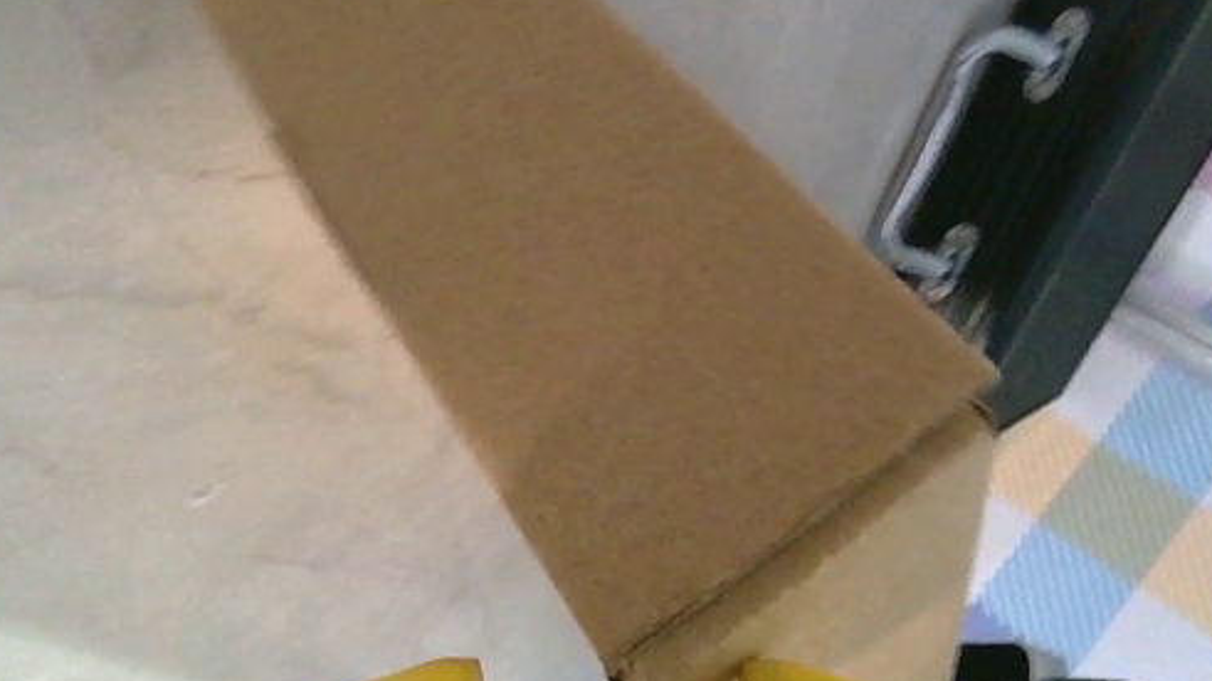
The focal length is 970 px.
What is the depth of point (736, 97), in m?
0.293
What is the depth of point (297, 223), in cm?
20.2
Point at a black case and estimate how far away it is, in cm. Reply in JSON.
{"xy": [1070, 181], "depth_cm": 39.2}
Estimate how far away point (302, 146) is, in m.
0.120
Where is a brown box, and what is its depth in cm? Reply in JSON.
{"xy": [724, 425], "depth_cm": 9.0}
